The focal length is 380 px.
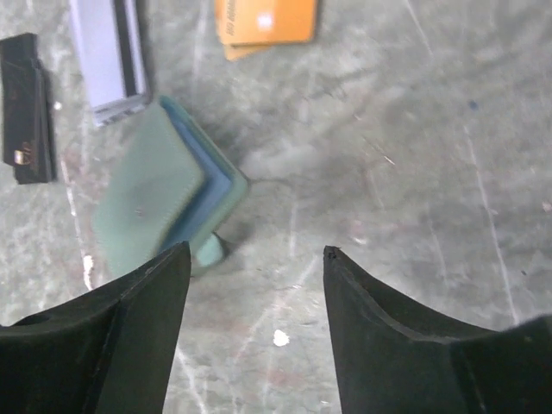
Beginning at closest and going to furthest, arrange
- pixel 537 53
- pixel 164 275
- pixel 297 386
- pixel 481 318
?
pixel 164 275, pixel 537 53, pixel 481 318, pixel 297 386

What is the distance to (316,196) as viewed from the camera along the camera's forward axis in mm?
192

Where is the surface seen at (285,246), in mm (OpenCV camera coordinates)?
(5, 21, 205)

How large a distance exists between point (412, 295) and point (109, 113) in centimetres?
22.2

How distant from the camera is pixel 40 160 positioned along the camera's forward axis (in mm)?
298

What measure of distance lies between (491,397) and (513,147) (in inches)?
5.28

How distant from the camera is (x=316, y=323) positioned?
0.202 m

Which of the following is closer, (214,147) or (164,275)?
(164,275)

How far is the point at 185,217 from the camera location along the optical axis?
198 mm

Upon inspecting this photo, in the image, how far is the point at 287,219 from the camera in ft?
0.664

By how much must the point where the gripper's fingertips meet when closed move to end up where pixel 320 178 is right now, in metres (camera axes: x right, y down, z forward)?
(0.031, -0.033, 0.041)

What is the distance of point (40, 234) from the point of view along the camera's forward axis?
326mm

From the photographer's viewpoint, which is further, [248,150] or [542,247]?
[248,150]

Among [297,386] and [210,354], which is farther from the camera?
[210,354]

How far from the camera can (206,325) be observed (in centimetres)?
24.2

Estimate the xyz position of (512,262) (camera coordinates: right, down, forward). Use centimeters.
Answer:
(9.6, 2.3, 15.3)

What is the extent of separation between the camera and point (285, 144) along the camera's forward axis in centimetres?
19.7

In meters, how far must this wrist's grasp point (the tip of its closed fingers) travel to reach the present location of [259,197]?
0.065

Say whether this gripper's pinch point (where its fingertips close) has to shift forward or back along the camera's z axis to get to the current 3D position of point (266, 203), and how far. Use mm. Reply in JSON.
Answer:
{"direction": "forward", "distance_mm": 59}

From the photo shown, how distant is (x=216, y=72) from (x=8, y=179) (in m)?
0.257

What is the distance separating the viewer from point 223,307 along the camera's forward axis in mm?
233

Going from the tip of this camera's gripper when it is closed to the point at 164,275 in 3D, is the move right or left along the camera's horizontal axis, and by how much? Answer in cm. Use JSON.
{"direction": "left", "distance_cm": 2.5}

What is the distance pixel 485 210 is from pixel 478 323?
1.96 inches

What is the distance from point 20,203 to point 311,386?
0.994ft

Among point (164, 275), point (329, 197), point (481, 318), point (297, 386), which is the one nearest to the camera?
point (164, 275)

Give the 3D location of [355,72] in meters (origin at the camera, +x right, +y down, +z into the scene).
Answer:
(0.037, -0.062, 0.174)

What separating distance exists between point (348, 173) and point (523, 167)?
0.233ft
